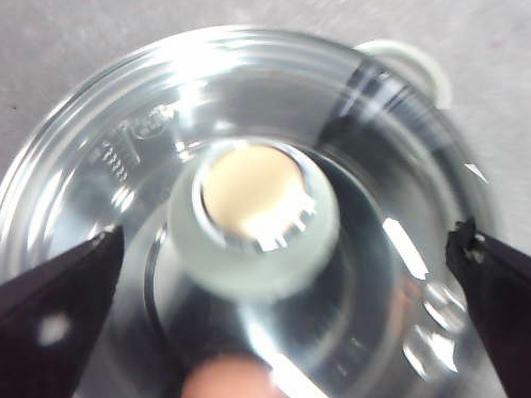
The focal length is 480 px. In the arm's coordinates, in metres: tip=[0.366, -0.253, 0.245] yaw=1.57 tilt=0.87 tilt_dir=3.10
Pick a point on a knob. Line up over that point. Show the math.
Knob: pixel (253, 222)
Going straight down, the gripper lands at: (281, 298)
Gap right in the image: about -0.012 m
Gap up in the image: about 0.023 m
Image right, in the arm's axes = (cos(yaw), sin(yaw)) = (cos(1.57), sin(1.57)) = (0.001, 1.000)
Image up, in the arm's axes = (-sin(yaw), cos(yaw)) = (-1.000, 0.001)
Move = gap right * image right + gap up * image up = -0.012 * (0.001, 1.000) + 0.023 * (-1.000, 0.001) = (-0.023, -0.012) m
Target = tip + move = (0.366, -0.253) + (-0.023, -0.012) = (0.343, -0.265) m
Distance to move = sqrt((-0.023)^2 + (-0.012)^2) = 0.026 m
Lined up before the move (within 0.02 m)? 0.026 >= 0.02, so no
